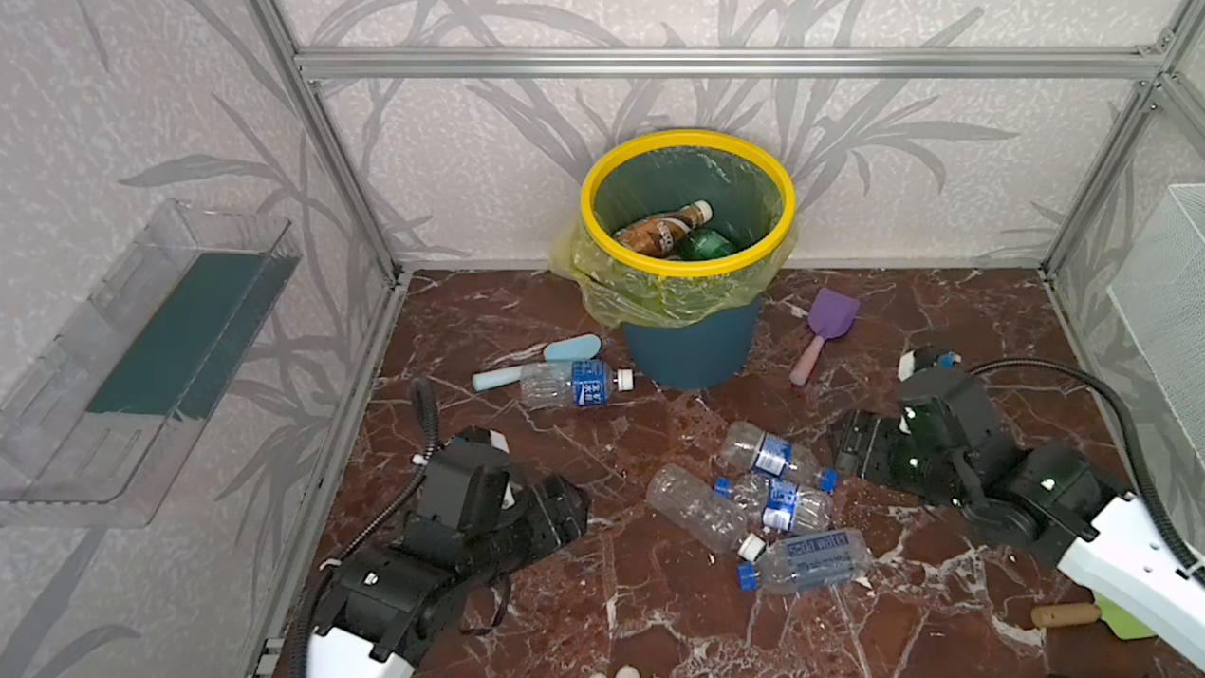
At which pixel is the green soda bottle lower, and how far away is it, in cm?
(695, 245), 103.1 cm
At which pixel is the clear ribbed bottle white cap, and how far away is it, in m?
(718, 519), 0.877 m
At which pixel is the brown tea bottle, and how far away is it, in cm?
(650, 236), 97.8 cm
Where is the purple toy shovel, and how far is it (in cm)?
(833, 313), 116.7 cm
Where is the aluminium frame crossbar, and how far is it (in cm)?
(317, 64), 96.0 cm
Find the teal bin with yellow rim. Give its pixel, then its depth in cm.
(715, 355), 111.3 cm
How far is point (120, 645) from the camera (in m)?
0.702
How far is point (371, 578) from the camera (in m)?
0.505
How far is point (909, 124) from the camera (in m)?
1.084
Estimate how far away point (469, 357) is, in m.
1.123
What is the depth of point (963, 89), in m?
1.037
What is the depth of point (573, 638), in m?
0.841
